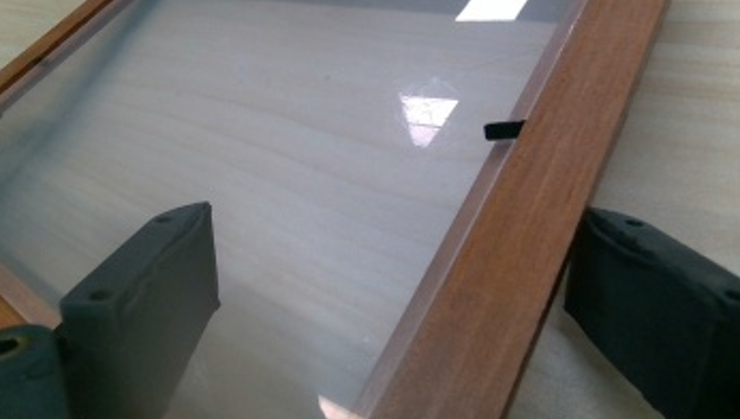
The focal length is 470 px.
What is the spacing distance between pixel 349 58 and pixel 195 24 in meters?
0.098

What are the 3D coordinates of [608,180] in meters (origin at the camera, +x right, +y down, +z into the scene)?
(0.062, -0.008, 0.123)

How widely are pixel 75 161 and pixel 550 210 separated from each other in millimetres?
213

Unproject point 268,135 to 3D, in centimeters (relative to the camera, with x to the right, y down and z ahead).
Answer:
(-3.8, -2.8, 17.4)

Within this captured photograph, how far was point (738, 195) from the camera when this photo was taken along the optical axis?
112 millimetres

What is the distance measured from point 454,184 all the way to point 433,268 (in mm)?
31

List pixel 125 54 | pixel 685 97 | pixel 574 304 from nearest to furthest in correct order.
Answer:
pixel 574 304 → pixel 685 97 → pixel 125 54

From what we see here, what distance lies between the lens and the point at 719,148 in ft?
0.385

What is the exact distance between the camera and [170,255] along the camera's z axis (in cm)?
7.7

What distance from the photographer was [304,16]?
0.647 ft

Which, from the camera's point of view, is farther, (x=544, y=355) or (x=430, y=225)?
(x=430, y=225)

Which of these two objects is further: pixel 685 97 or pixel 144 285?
pixel 685 97

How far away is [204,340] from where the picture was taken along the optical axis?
5.70 inches

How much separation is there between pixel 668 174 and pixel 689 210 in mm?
11

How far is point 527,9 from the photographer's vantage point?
0.155 meters

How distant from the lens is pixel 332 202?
151mm

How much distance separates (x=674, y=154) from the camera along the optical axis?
0.121m

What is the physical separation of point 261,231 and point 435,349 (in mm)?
93

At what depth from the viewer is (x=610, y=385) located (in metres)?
0.105

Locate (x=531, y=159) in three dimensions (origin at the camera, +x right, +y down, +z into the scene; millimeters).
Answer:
(31, -10, 91)

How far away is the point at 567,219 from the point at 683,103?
0.071m

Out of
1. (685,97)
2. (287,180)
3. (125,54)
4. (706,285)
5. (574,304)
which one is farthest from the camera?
(125,54)

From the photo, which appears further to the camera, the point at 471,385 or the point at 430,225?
the point at 430,225
